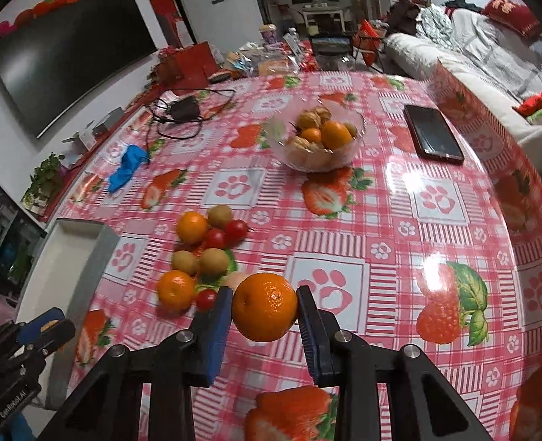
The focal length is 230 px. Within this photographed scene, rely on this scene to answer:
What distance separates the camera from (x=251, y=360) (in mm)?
161

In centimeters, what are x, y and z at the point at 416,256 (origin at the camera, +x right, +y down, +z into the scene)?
(13.8, 3.2, 18.5)

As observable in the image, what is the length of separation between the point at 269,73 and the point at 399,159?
0.694 metres

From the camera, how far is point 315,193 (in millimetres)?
256

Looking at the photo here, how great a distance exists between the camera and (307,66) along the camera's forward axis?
2.601 feet

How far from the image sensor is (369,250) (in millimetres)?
201

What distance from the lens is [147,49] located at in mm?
1866

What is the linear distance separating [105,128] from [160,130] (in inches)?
64.97

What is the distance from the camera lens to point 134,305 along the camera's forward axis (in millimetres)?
211

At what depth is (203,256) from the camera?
207 mm

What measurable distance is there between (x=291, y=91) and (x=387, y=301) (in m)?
0.451

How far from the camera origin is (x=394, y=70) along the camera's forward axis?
167.4 cm

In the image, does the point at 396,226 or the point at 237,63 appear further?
the point at 237,63

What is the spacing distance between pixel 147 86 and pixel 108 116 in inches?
32.22

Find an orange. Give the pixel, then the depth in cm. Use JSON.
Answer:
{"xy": [265, 307], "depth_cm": 9.7}

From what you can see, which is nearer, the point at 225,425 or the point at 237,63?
the point at 225,425

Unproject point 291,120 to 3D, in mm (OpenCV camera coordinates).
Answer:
(29, -139, 300)
